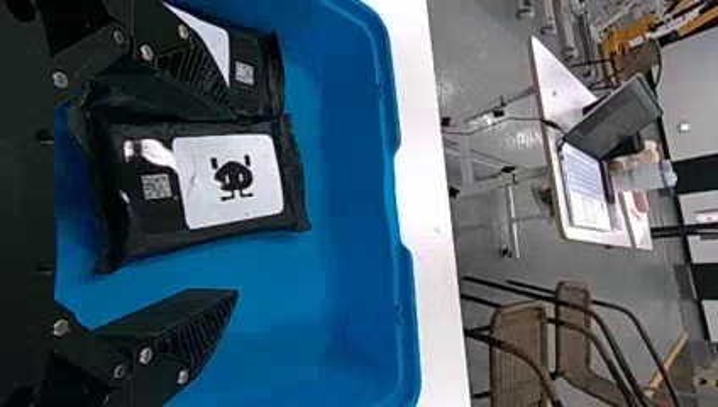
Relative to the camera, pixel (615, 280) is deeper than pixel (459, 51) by 142 cm.
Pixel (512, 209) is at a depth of 211 cm.
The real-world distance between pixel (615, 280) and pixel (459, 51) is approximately 297 cm.
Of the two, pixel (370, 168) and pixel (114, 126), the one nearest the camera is pixel (114, 126).
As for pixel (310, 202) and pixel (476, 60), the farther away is pixel (476, 60).
